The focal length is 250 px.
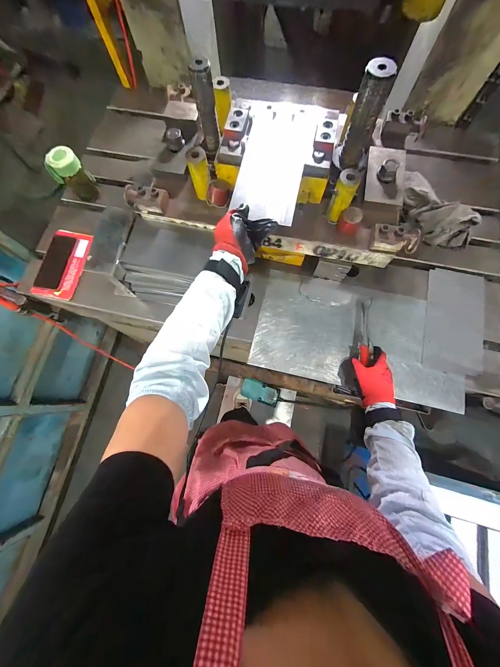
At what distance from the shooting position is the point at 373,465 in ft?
1.390

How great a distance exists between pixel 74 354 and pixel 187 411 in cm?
135.6

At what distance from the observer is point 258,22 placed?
59.51 inches

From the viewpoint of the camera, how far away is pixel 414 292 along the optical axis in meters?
0.685

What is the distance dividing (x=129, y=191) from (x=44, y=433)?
53.05 inches

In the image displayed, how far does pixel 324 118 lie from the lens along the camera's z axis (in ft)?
1.643

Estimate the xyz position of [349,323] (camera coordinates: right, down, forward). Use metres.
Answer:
(0.248, -0.024, 0.612)

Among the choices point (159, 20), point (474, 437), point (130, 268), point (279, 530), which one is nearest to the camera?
point (279, 530)

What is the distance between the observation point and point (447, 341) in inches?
23.63

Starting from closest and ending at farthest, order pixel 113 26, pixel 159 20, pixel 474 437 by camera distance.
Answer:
pixel 159 20 < pixel 113 26 < pixel 474 437

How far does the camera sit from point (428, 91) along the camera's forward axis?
27.79 inches

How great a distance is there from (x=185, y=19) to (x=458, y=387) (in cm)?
121.0

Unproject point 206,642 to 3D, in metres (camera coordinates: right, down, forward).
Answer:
(-0.024, 0.170, 0.136)

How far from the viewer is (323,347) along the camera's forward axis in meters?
0.607

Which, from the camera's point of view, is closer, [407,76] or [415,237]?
[415,237]

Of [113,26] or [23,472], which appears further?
[23,472]

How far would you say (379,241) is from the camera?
1.626 feet

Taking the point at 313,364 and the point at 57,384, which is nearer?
the point at 313,364

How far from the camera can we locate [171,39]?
742 millimetres

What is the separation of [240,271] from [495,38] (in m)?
0.886

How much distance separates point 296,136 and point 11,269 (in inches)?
40.83

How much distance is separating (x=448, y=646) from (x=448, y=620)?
0.067 ft

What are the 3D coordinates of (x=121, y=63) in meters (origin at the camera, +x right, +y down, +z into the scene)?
(-0.487, -1.023, 0.937)
